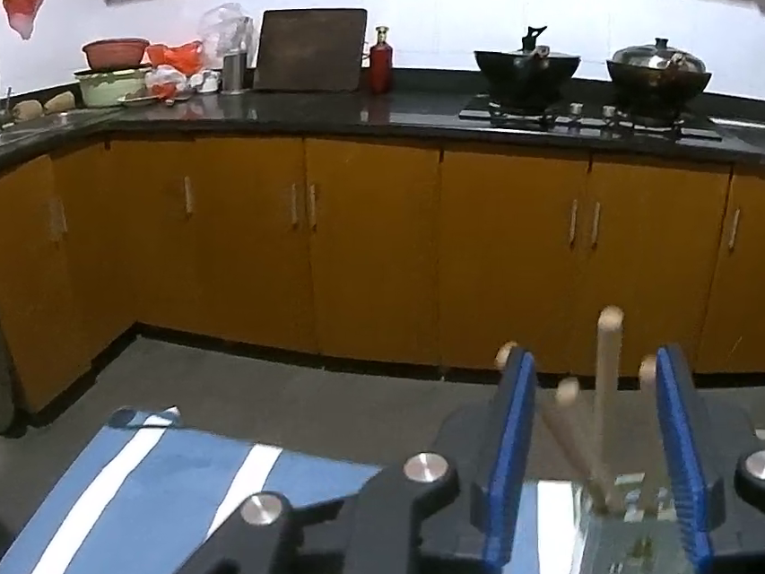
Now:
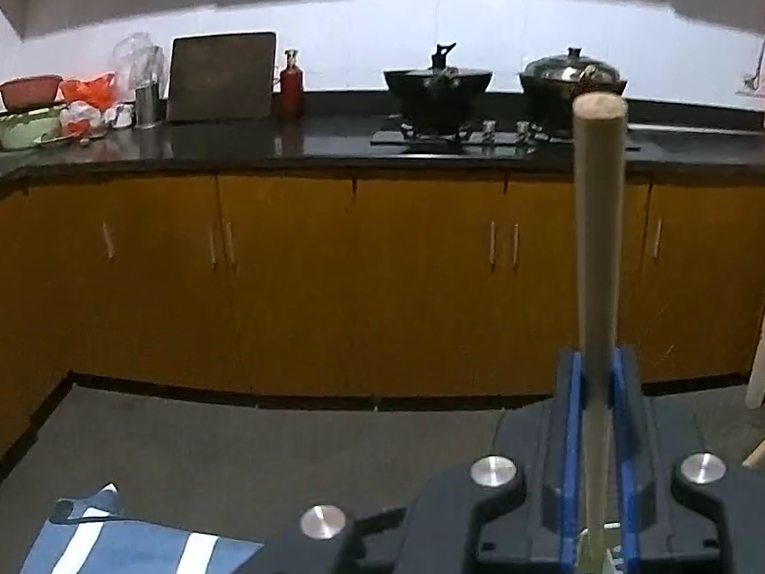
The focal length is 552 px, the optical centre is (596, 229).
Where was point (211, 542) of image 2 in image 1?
[275, 453]
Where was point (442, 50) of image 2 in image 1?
[533, 32]
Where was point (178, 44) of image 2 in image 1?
[268, 16]
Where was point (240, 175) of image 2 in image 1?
[328, 139]
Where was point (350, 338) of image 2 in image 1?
[424, 306]
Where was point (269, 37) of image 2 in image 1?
[360, 13]
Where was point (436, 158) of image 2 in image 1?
[524, 134]
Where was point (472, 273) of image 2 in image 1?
[550, 249]
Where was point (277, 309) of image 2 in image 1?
[354, 273]
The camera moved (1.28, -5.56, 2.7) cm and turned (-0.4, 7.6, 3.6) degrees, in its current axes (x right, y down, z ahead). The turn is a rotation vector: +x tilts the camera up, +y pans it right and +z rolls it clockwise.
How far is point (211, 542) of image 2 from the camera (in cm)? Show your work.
In image 1: (275, 453)
Lens distortion: too large to triangulate
Depth by eye ≈ 33.5 cm
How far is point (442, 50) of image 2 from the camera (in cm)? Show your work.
In image 1: (533, 32)
Lens distortion: too large to triangulate
Depth by eye ≈ 140.9 cm
